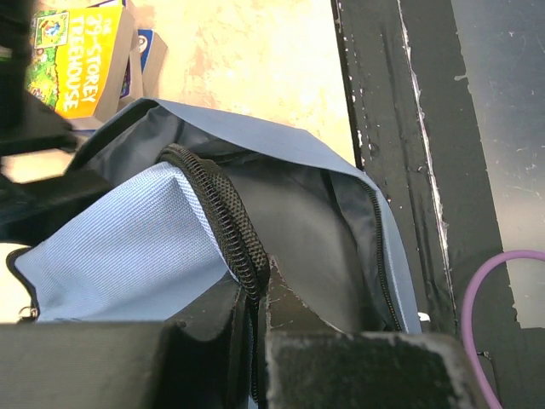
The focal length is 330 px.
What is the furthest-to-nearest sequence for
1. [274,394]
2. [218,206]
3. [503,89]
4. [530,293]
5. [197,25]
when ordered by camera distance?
[197,25] > [503,89] > [530,293] > [218,206] > [274,394]

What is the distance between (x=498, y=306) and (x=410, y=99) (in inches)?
8.10

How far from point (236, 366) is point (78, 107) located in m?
0.340

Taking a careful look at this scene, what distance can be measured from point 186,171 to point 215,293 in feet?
0.153

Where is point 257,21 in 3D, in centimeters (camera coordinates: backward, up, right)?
(-38.4, 21.6, -2.4)

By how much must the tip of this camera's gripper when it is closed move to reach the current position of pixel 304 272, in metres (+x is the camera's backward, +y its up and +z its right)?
(-0.134, -0.031, 0.031)

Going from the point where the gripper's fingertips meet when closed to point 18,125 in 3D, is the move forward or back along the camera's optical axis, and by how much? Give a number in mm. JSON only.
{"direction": "forward", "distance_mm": 28}

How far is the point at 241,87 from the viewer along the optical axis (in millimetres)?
371

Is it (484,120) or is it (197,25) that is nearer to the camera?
(484,120)

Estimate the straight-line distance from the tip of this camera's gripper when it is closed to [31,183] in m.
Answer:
0.136

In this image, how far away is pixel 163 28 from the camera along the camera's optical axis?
0.406 meters

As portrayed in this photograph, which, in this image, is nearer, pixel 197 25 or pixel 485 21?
pixel 485 21

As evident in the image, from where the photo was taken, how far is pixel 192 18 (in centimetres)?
40.1

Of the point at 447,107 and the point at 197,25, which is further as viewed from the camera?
the point at 197,25

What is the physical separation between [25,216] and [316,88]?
11.15 inches

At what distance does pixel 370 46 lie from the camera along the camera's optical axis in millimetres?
349

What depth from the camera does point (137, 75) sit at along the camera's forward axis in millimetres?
361

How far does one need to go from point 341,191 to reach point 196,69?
0.759 ft

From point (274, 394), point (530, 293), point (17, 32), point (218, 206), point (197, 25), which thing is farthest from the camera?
point (197, 25)

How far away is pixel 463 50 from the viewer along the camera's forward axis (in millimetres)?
326

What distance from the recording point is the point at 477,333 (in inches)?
10.96

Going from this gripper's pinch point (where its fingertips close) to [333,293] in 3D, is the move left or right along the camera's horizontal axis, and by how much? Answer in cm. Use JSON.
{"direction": "right", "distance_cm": 5.5}

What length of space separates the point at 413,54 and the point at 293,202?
0.200m

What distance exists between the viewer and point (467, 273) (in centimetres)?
28.9

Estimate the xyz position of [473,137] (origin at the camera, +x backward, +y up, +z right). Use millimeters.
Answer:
(-309, 65, 183)

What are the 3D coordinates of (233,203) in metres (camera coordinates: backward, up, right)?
(-0.112, 0.001, -0.015)

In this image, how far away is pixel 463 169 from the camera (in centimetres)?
30.5
